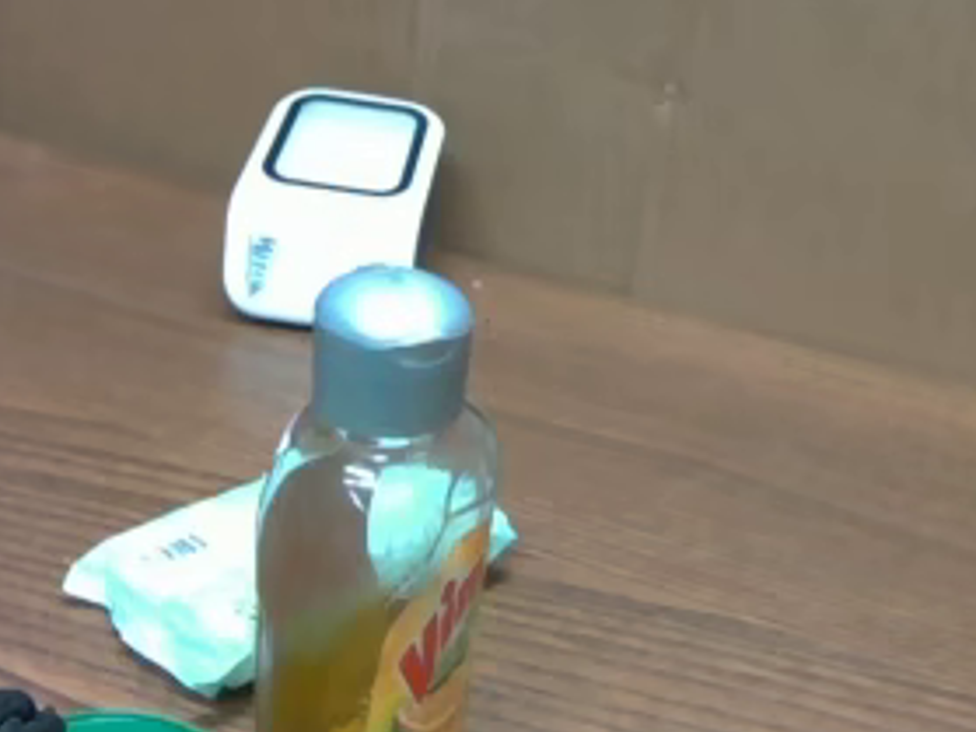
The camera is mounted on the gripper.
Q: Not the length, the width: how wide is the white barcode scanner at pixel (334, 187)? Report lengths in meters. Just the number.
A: 0.09
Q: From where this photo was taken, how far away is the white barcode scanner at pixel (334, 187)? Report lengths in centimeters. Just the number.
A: 55
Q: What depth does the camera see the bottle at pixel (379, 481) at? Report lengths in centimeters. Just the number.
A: 22
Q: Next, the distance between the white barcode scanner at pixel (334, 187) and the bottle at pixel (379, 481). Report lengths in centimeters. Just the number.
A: 35
